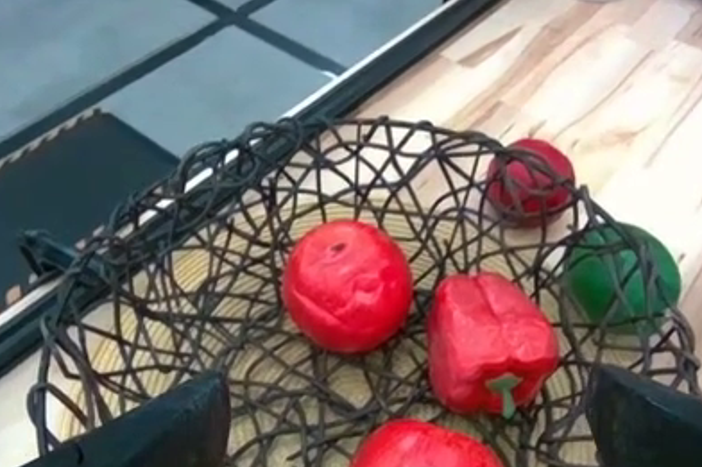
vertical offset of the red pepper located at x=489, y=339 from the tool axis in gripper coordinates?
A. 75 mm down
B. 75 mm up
A.
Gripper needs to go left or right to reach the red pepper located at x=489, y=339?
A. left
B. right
B.
